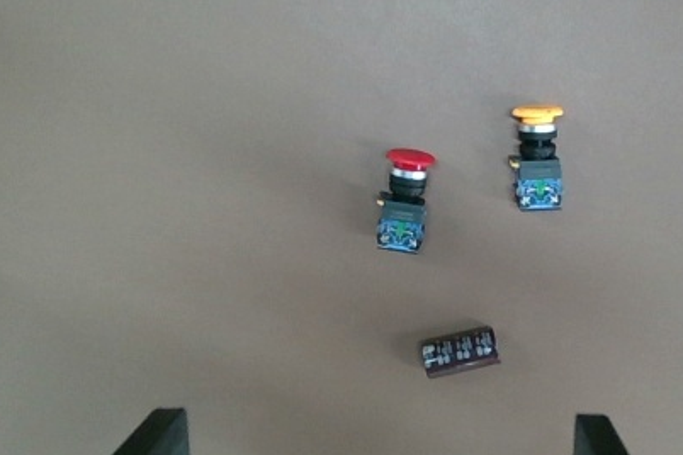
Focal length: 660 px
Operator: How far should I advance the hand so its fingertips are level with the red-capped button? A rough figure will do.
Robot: 354 millimetres
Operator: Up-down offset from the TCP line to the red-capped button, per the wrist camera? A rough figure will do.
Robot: Up by 44 millimetres
